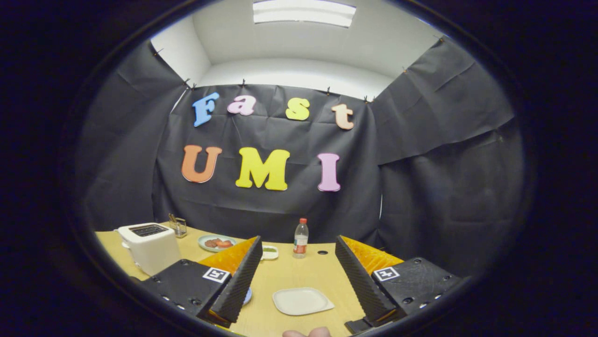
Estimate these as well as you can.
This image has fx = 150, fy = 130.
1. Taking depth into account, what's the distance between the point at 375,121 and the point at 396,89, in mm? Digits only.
415
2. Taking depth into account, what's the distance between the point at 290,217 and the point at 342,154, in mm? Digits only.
651
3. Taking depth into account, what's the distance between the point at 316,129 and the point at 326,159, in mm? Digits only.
287
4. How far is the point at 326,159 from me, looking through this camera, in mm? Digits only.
1100
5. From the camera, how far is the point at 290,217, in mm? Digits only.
972
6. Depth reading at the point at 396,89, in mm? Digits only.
849
